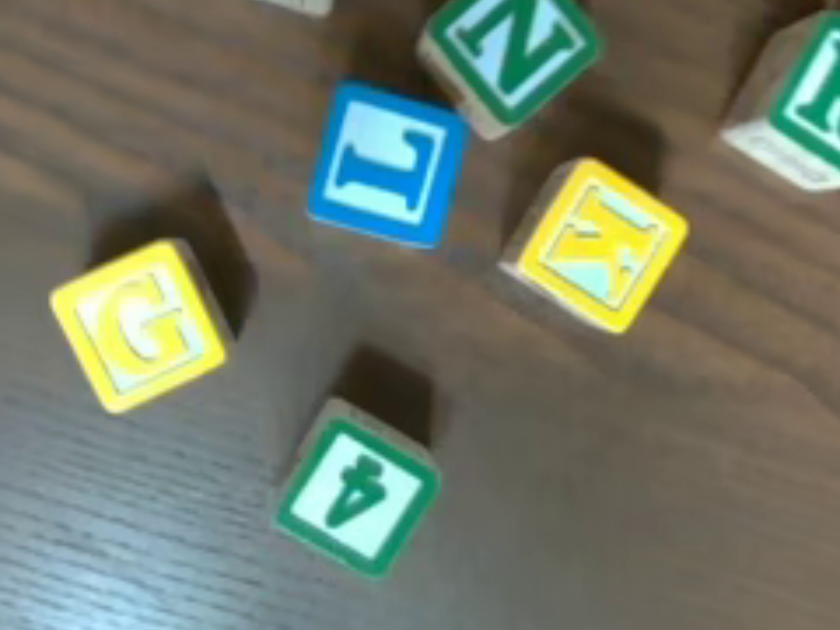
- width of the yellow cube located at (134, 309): 3.2 centimeters.
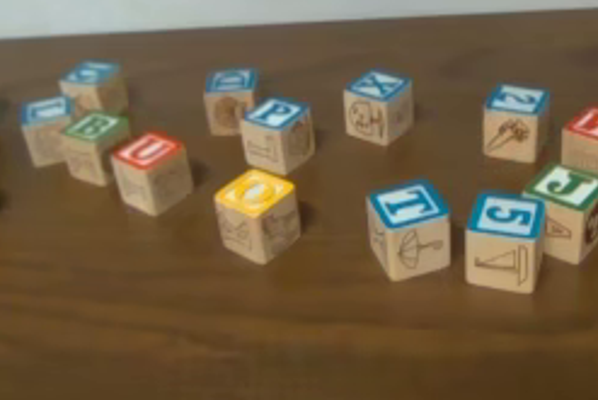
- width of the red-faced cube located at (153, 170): 3.8 centimeters.
